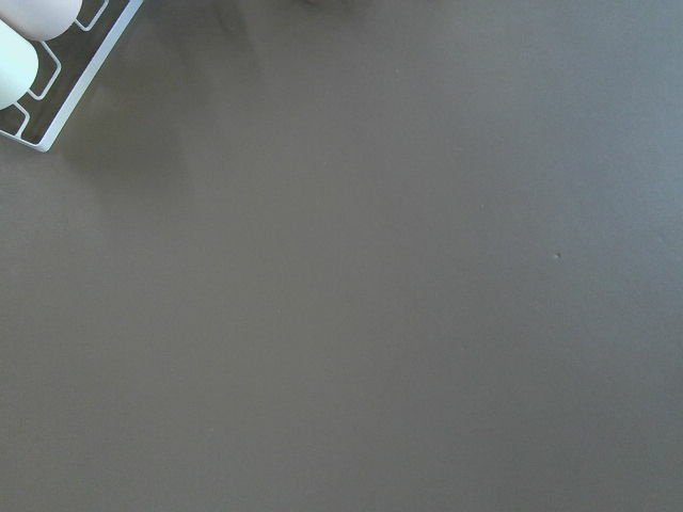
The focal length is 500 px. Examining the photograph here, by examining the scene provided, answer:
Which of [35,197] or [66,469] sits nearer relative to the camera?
[66,469]

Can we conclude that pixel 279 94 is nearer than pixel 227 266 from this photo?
No

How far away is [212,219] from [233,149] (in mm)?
72

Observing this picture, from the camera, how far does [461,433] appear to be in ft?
1.390

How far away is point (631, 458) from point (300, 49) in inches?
19.15

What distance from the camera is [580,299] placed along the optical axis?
1.478 ft

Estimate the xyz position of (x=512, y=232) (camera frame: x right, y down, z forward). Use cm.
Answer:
(16.0, -2.5, 46.4)

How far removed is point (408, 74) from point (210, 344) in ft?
1.065

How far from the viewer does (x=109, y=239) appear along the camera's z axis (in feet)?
1.506

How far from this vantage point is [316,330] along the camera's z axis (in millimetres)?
442

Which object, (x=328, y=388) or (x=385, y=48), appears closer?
(x=328, y=388)

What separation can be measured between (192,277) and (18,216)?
177 millimetres

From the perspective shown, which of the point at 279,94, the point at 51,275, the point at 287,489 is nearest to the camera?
the point at 287,489

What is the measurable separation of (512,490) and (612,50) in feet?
1.440

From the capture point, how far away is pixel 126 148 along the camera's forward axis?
0.479 metres

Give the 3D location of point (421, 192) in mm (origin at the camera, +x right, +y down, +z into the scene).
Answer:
(75, -63, 472)

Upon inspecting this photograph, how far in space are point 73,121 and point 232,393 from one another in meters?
0.307

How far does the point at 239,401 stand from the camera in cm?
42.8

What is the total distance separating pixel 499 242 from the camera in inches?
18.17

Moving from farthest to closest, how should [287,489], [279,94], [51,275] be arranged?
[279,94], [51,275], [287,489]

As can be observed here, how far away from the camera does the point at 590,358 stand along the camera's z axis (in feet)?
1.439

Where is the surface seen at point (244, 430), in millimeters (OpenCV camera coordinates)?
(-83, 146, 423)

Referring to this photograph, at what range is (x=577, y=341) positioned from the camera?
1.450ft
